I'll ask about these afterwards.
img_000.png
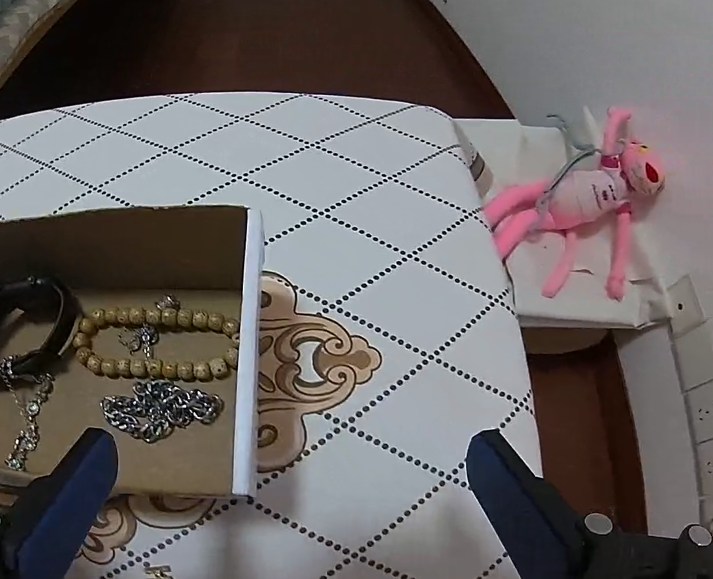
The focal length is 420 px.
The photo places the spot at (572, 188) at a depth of 64 cm.
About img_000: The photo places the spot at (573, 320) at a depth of 58 cm.
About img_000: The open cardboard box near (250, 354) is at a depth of 14 cm.
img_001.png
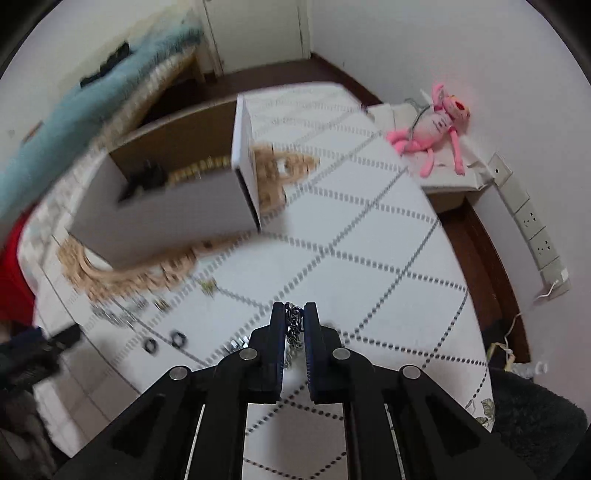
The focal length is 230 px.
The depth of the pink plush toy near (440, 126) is 51 cm.
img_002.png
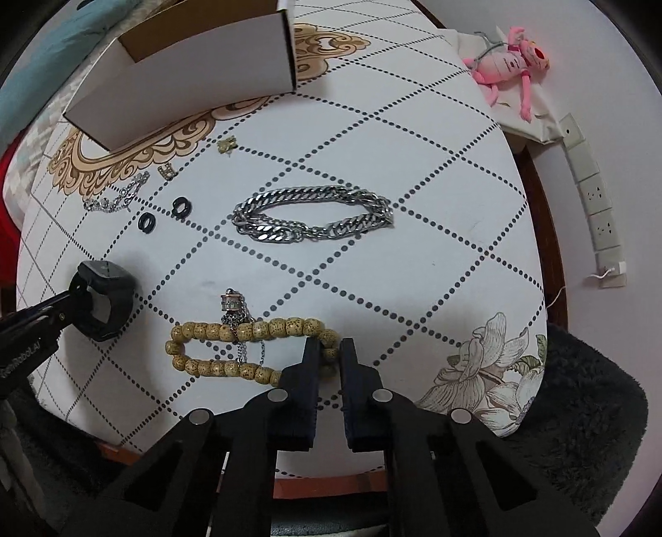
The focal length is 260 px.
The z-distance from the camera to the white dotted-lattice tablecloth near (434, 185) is 14 cm.
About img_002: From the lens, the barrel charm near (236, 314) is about 13 cm away.
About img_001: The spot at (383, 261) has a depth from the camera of 17 cm.
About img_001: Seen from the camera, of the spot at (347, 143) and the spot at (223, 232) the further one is the spot at (347, 143).
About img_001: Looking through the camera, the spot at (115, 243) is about 16 cm away.
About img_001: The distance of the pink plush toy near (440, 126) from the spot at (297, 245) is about 67 cm.
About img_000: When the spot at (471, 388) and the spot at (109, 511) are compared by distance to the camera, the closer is the spot at (109, 511).
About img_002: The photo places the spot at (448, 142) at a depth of 14 cm.
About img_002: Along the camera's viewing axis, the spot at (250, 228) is 13 cm out.
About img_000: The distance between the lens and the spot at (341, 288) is 25 cm.
